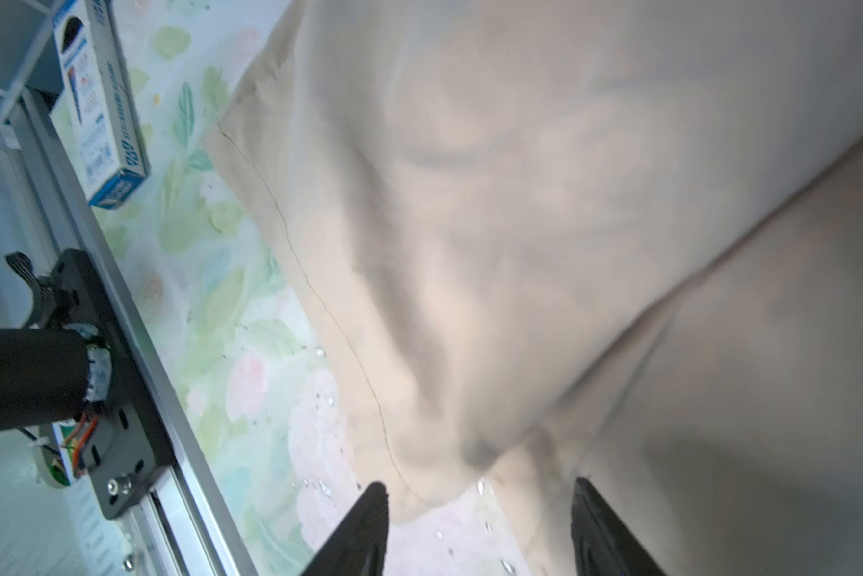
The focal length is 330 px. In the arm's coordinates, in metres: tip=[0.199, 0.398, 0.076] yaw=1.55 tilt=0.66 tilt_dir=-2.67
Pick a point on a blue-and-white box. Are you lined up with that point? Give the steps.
Blue-and-white box: at (97, 117)
Going straight down, the gripper lands at: (516, 439)
Gap right in the image ≈ -0.319 m
Gap up in the image ≈ 0.203 m
Image right, in the arm's axes = (cos(yaw), sin(yaw)) = (cos(1.55), sin(1.55)) = (0.021, 1.000)
Image up, in the arm's axes = (-sin(yaw), cos(yaw)) = (-1.000, 0.021)
Move = gap right * image right + gap up * image up = -0.319 * (0.021, 1.000) + 0.203 * (-1.000, 0.021) = (-0.210, -0.315) m
Target = tip + move = (0.199, 0.398) + (-0.210, -0.315) = (-0.011, 0.083) m
Distance to move = sqrt((-0.210)^2 + (-0.315)^2) = 0.379 m
Lined up (within 0.02 m)? 0.379 >= 0.02, so no
